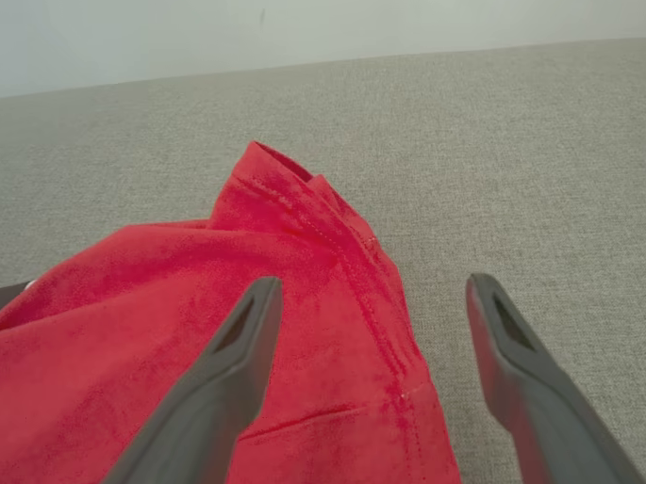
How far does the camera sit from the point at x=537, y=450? ~6.6 centimetres
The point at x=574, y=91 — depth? ~31.8 centimetres
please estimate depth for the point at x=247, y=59 ~61.0 centimetres
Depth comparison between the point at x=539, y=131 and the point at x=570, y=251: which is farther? the point at x=539, y=131
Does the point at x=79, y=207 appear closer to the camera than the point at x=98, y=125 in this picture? yes
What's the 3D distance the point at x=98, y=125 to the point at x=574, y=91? ~35.5 centimetres
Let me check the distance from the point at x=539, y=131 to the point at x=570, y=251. ~10.5 centimetres
